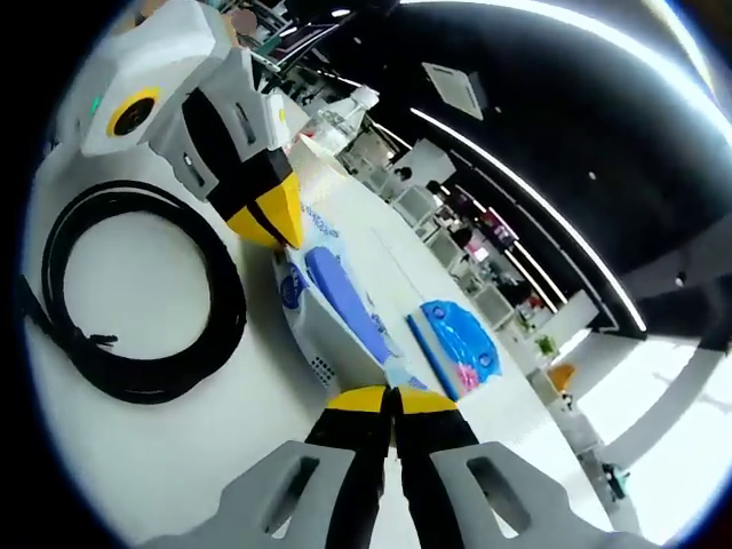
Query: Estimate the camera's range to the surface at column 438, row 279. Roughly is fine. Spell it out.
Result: seventy-three centimetres
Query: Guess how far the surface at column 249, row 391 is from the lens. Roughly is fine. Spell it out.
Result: ten centimetres
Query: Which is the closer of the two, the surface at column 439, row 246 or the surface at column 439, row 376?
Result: the surface at column 439, row 376
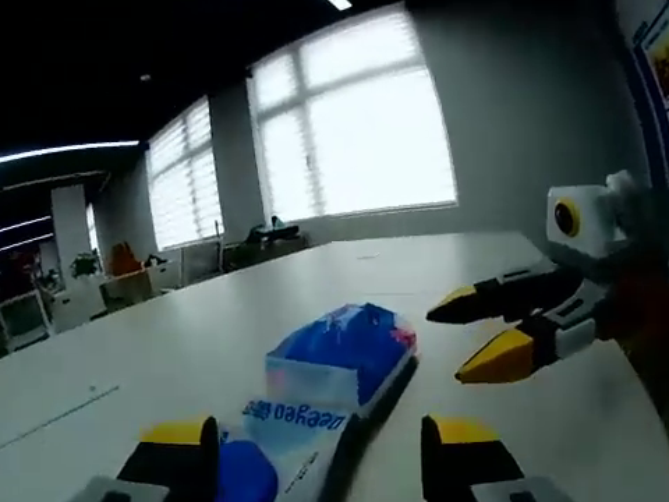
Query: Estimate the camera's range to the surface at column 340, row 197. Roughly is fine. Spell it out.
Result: two hundred seventy-one centimetres
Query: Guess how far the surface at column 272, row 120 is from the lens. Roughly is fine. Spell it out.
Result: two hundred ninety centimetres
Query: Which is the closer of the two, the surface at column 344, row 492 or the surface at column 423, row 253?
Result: the surface at column 344, row 492
